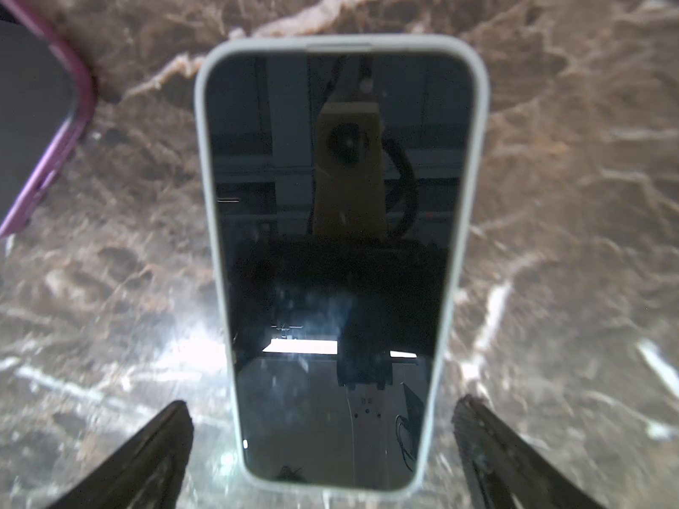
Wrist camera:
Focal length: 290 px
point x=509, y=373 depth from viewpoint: 0.11 m.
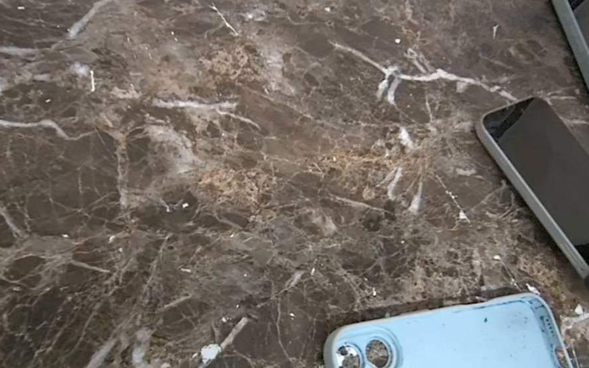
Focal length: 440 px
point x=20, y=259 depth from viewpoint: 0.18 m.
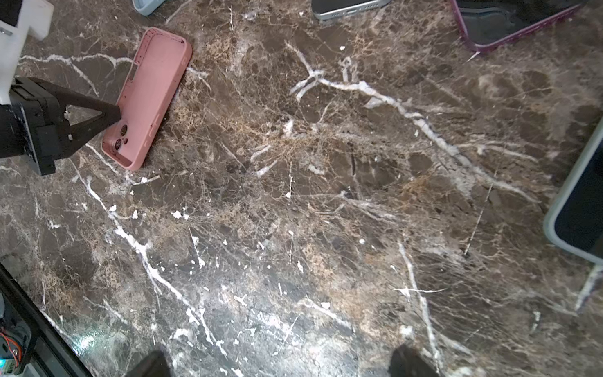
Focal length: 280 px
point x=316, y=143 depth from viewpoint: 0.24 m.
